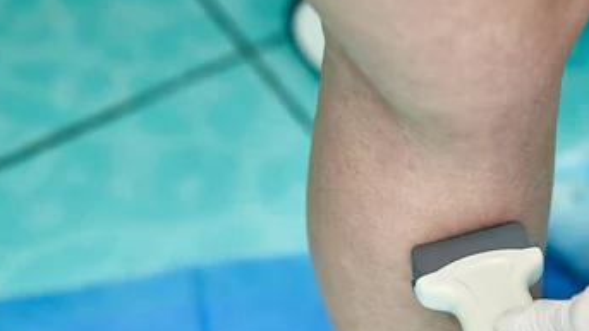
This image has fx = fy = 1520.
Query: How do the gray probe tip @ (467,247) and point (30,201) compare, which is closer to the camera?
a. point (30,201)
b. the gray probe tip @ (467,247)
Result: b.
Query: Going by depth from the camera, is point (490,96) the nearer one relative to point (79,242)?
a. Yes
b. No
Result: a.
Query: I need the actual distance from the gray probe tip @ (467,247) to point (30,201), not the on-screen one.
a. 210 millimetres
b. 446 millimetres
c. 99 millimetres
Result: b.
Query: Kindly provide the distance between point (79,242) and point (490,96).
a. 138 millimetres
b. 807 millimetres
c. 249 millimetres
d. 448 millimetres
Result: d.
Query: Distance of point (462,177) from camera < 500 millimetres?
a. Yes
b. No
Result: b.
